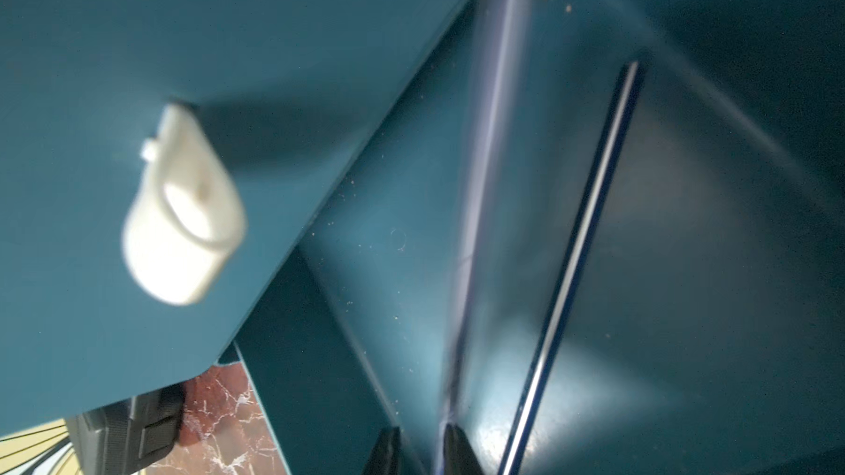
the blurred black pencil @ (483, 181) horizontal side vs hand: Right.
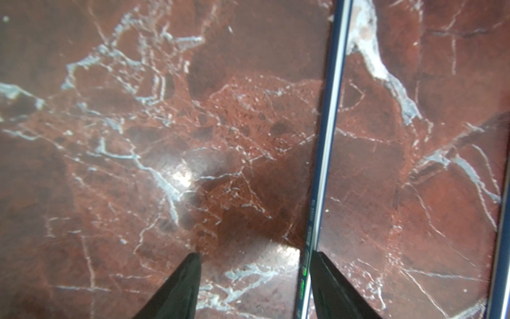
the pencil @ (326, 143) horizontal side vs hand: Right.
